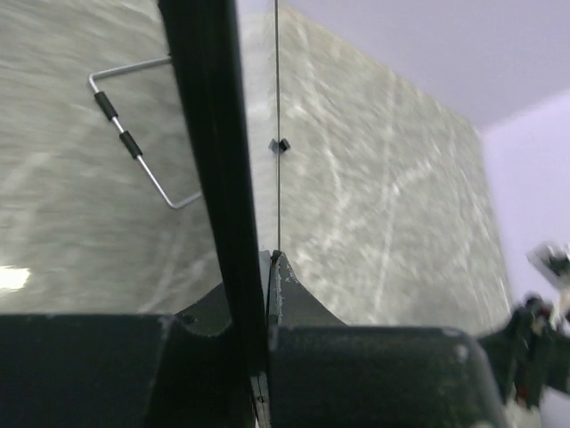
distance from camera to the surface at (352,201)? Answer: Its depth is about 51.8 cm.
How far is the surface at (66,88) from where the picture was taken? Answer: The surface at (66,88) sits about 32.2 cm away.
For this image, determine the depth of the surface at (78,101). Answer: Looks like 32.6 cm.
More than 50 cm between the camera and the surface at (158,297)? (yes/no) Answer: No.
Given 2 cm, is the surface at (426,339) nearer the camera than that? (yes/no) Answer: No.
